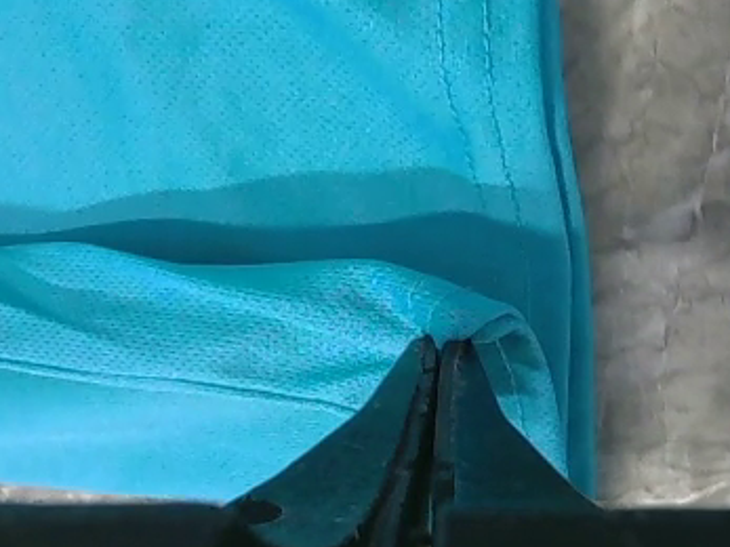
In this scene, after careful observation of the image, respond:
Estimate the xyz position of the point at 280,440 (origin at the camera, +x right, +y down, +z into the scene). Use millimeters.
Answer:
(-20, 40, 204)

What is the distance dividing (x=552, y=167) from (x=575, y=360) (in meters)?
0.04

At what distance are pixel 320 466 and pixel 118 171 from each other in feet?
0.41

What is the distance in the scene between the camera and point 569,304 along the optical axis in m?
0.17

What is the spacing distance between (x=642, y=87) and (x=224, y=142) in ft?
0.29

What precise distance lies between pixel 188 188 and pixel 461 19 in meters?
0.07

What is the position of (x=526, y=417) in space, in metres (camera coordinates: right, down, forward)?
(0.035, 0.031, 0.175)

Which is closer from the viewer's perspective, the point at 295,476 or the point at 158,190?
the point at 295,476

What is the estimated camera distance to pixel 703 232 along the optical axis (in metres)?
0.16

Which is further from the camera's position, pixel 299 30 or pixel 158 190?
pixel 158 190

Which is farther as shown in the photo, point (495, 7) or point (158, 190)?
point (158, 190)

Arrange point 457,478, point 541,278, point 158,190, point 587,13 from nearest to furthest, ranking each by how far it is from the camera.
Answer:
point 457,478
point 587,13
point 541,278
point 158,190

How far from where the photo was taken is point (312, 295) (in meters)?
0.18

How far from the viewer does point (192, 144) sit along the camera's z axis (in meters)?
0.18

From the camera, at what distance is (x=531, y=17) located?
146mm

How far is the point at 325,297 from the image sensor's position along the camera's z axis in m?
0.18

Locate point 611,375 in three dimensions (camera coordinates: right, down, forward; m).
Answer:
(0.055, 0.023, 0.180)

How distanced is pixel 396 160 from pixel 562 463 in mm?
76

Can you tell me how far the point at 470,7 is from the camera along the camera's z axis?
0.15m

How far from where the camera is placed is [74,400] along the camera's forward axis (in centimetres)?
21.9

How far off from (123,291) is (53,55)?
0.178 feet

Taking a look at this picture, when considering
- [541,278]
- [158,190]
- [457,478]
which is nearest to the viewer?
[457,478]

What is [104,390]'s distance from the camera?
21.3cm
